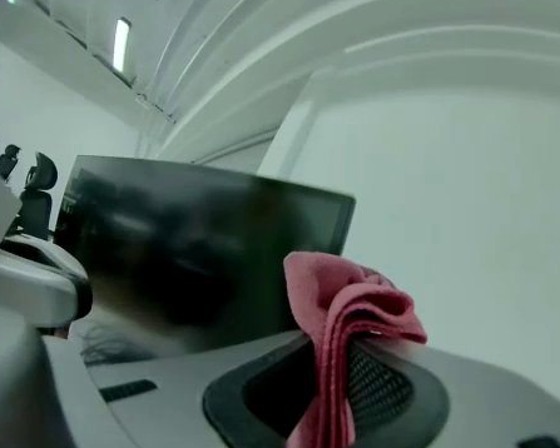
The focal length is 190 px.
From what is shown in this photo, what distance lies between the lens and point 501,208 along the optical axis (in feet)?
0.426

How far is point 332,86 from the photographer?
0.462 meters

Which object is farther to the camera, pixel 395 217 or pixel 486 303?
pixel 395 217

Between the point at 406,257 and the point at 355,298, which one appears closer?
the point at 355,298

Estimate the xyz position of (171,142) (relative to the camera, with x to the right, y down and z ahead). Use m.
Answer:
(-1.380, -1.009, 2.234)

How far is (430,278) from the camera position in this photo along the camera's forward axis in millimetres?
171

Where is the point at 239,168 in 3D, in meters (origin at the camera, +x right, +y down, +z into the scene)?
(-0.235, -0.319, 1.101)

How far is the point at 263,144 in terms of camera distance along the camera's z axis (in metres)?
1.015

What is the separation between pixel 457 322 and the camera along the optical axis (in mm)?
130

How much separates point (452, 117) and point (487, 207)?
0.578 feet

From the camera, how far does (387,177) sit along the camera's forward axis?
25.9 cm

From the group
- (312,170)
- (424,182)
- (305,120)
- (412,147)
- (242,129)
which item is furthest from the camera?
(242,129)

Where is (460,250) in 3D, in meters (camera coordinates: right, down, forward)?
(0.208, 0.029, 0.155)

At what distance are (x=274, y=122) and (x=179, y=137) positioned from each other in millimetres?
1599

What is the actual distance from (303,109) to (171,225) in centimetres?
43.8

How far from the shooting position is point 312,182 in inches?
14.35

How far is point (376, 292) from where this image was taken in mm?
84

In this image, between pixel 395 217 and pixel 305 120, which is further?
pixel 305 120

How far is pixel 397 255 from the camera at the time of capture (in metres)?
0.208

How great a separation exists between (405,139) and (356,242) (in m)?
0.197

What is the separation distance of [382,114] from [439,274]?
1.044 feet

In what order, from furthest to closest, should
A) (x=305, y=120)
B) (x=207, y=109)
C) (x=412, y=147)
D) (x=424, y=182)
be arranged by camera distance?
(x=207, y=109) > (x=305, y=120) > (x=412, y=147) > (x=424, y=182)

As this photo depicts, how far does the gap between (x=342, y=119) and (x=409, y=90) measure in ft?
0.512
